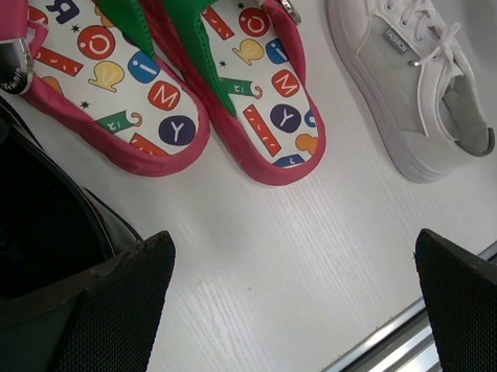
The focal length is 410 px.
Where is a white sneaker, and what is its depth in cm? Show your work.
Pixel: (406, 63)
Opposite edges: (356, 81), (458, 30)
Size in pixels = sqrt((458 - 356)^2 + (81 - 30)^2) = 114 px
True size: about 10.1 cm
Depth = focal length * true size / size in pixels = 410 * 10.1 / 114 = 36.3 cm
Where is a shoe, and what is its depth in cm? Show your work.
Pixel: (223, 20)
Opposite edges: (183, 72), (290, 2)
Size in pixels = sqrt((290 - 183)^2 + (72 - 2)^2) = 128 px
True size: about 10.4 cm
Depth = focal length * true size / size in pixels = 410 * 10.4 / 128 = 33.3 cm
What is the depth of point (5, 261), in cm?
26.7
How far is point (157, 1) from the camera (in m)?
0.30
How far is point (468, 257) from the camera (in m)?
0.11
